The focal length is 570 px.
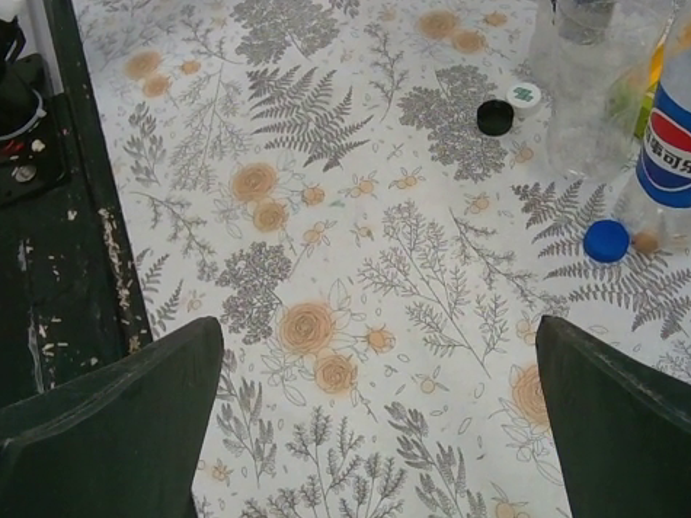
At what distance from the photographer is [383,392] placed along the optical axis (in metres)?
0.38

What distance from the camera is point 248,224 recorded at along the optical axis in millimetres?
471

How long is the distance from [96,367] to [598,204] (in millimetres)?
397

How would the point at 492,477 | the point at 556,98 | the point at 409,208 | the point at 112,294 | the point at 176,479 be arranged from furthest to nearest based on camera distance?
1. the point at 112,294
2. the point at 409,208
3. the point at 556,98
4. the point at 492,477
5. the point at 176,479

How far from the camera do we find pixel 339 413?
1.248 feet

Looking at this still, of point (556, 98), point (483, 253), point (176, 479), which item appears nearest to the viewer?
point (176, 479)

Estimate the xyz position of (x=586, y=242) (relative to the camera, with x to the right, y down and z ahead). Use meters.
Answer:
(0.173, -0.012, 0.397)

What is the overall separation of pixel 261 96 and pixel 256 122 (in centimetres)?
3.3

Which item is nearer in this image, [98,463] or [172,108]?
[98,463]

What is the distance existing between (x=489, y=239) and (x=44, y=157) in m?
0.42

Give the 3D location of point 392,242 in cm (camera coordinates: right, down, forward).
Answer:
(3.6, -1.3, 43.6)

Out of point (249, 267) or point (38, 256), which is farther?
point (38, 256)

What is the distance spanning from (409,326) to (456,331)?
3.3 centimetres

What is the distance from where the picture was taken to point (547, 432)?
34.7 cm

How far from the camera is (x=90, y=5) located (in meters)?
0.67

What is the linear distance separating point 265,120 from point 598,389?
464 millimetres

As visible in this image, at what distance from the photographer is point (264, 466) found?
1.226 feet

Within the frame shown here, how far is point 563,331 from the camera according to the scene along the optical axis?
126mm

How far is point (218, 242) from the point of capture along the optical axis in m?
0.47

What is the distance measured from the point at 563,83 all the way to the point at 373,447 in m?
0.26

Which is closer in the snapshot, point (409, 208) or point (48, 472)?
point (48, 472)

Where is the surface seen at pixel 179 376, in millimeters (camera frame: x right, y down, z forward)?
(-34, 24, 121)

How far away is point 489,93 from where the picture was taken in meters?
0.49
